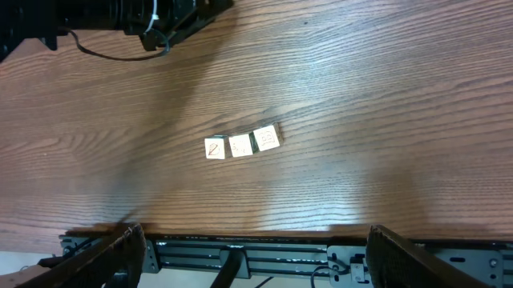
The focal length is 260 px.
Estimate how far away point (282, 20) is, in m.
0.344
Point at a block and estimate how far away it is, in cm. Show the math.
Position in the image: (268, 135)
Endpoints: (256, 141), (280, 133)
Size in pixels = sqrt((280 - 256)^2 + (141 - 133)^2) = 25 px
Real size ≈ 3.4 cm
Depth = focal length * real size / size in pixels = 260 * 3.4 / 25 = 35.4 cm
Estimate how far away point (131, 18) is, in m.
0.230
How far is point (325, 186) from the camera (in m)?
0.376
